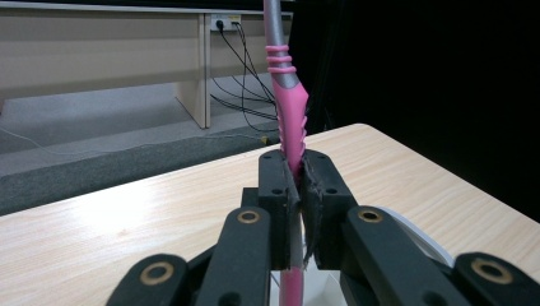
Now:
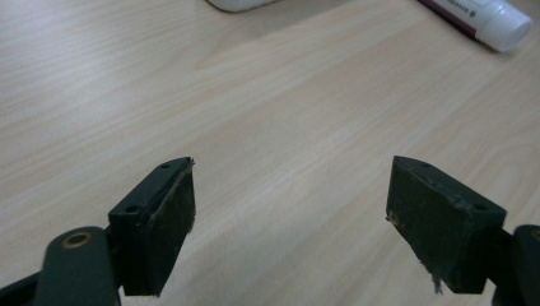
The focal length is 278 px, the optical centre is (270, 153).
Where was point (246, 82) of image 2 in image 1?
out of view
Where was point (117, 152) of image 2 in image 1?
out of view
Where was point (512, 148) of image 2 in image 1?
out of view
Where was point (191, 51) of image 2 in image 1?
out of view
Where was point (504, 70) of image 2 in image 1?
out of view
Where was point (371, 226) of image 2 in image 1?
out of view
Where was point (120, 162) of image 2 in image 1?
out of view
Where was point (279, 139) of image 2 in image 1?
out of view
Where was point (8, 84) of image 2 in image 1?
out of view
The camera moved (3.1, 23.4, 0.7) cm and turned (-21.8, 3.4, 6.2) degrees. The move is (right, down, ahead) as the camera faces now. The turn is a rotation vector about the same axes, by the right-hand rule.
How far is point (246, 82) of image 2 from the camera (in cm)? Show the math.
Same point in image 1: out of view, so can't triangulate
Estimated depth ≈ 18.7 cm
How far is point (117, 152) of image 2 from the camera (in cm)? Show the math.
Same point in image 1: out of view, so can't triangulate
Estimated depth ≈ 14.6 cm
